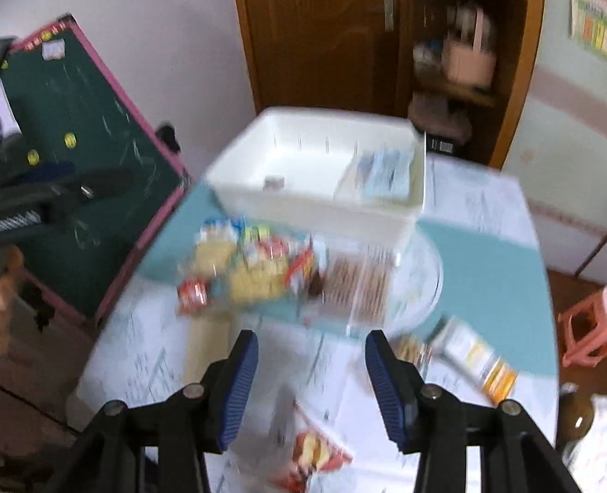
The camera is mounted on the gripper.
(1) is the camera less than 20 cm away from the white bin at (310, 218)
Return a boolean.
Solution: False
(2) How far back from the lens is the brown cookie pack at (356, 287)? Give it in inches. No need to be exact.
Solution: 12
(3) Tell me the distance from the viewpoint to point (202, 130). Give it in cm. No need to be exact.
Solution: 123
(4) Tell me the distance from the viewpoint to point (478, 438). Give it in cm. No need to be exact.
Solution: 6
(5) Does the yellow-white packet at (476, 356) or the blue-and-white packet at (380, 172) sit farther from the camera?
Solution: blue-and-white packet
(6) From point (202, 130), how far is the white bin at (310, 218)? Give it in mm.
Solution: 1113
